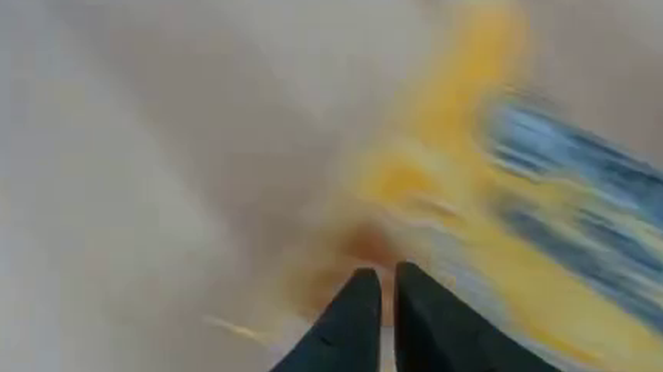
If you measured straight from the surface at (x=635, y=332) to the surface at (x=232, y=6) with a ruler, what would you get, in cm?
~15.8 cm

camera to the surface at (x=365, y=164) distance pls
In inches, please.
~6.3 in

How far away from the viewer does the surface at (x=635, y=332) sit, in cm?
~14.2 cm

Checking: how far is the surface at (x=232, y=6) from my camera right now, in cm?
~16.3 cm

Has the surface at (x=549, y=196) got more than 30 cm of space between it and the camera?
nope

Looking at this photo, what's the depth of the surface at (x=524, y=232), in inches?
~5.8 in

